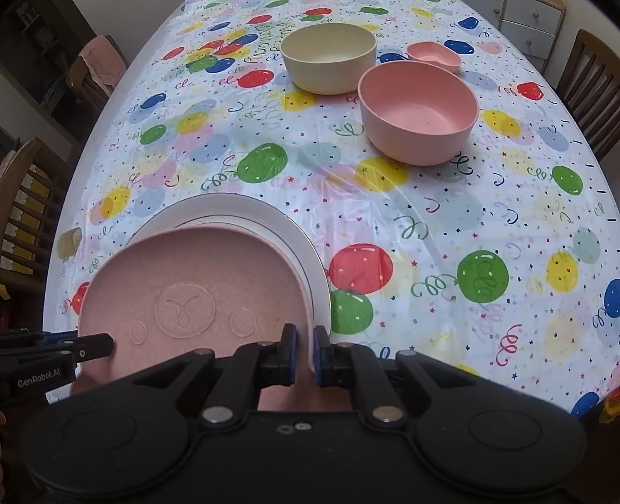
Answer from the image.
Estimate the distance between the camera and the small pink dish @ (433, 54). (Unit: centimetres) Round it. 29
Please compare the white plate @ (240, 209) and the spot at (345, 130) and say which is nearer to the camera. white plate @ (240, 209)
How far from the camera would you say the yellowish cup @ (69, 242) is (centimetres)? Round it. 28
